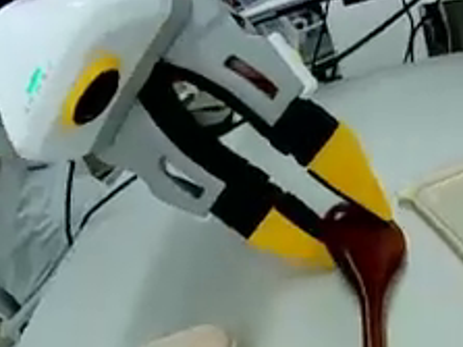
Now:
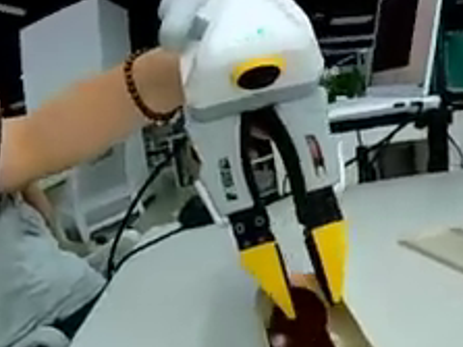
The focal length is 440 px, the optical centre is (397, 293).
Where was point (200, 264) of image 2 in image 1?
[144, 238]
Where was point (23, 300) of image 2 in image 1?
[35, 247]
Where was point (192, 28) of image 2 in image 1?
moved
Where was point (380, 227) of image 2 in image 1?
[388, 157]
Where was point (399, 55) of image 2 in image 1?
out of view
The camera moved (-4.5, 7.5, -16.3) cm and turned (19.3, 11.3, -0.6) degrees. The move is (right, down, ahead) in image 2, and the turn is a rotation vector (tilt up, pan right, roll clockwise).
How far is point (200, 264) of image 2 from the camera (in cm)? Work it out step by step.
Match in image 1: (144, 238)
Lens distortion: too large to triangulate
Depth by eye ≈ 40.4 cm
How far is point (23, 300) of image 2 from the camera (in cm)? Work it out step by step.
Match in image 1: (35, 247)
Lens distortion: too large to triangulate
Depth by eye ≈ 60.5 cm
